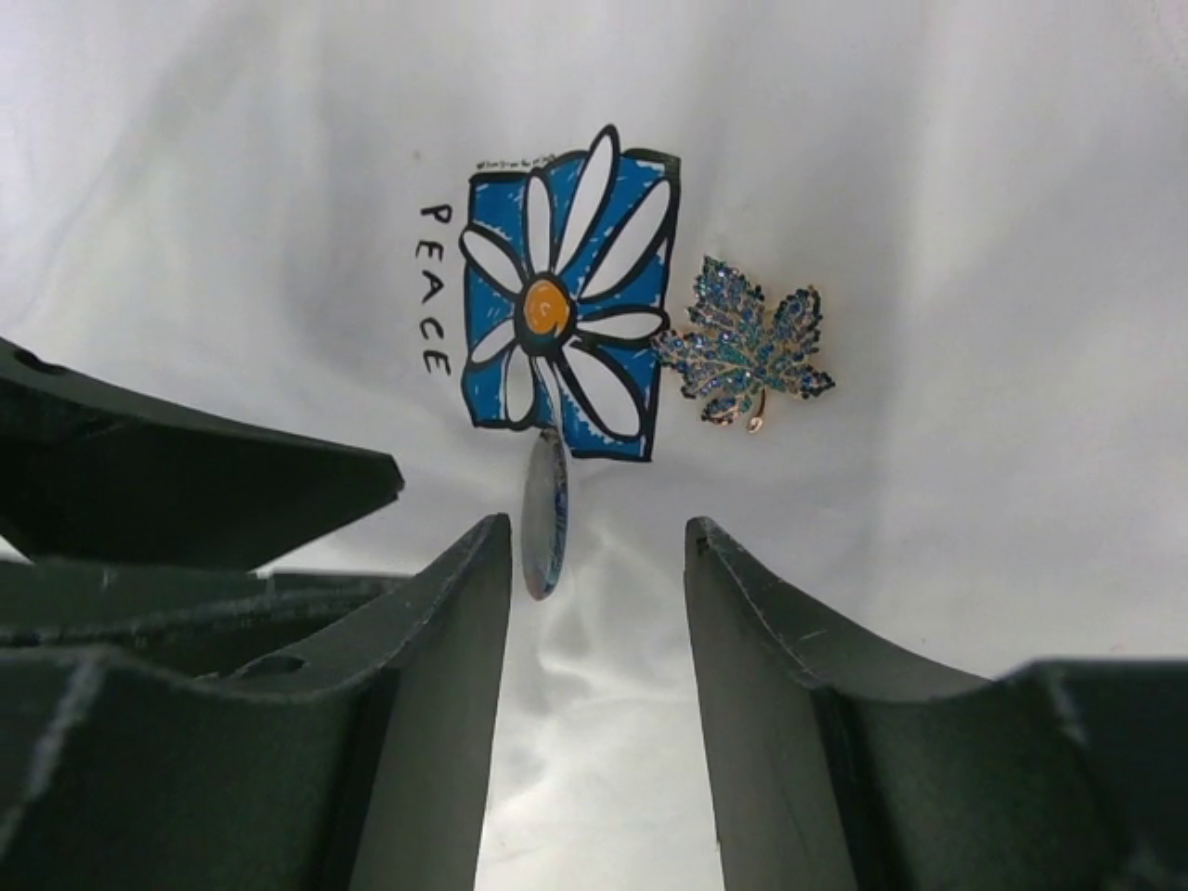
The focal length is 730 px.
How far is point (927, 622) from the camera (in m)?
0.157
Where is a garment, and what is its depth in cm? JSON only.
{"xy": [229, 167], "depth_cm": 23.5}
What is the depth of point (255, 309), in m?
0.238
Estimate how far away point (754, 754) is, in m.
0.081
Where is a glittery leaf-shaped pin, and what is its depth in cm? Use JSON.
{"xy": [745, 353], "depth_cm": 16.9}
